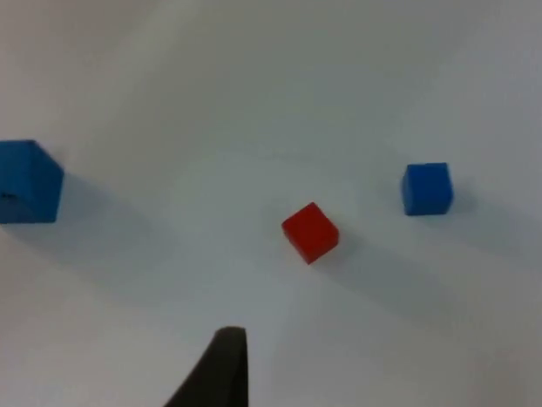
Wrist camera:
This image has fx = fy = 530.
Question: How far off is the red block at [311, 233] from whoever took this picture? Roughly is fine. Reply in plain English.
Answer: The distance between the camera and the red block at [311, 233] comes out to 37 centimeters.

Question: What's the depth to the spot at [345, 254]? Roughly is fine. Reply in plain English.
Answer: The spot at [345, 254] sits 39 centimeters from the camera.

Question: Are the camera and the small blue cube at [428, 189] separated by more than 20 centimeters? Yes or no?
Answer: yes

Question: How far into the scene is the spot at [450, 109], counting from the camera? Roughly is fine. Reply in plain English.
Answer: The camera is separated from the spot at [450, 109] by 44 centimeters.

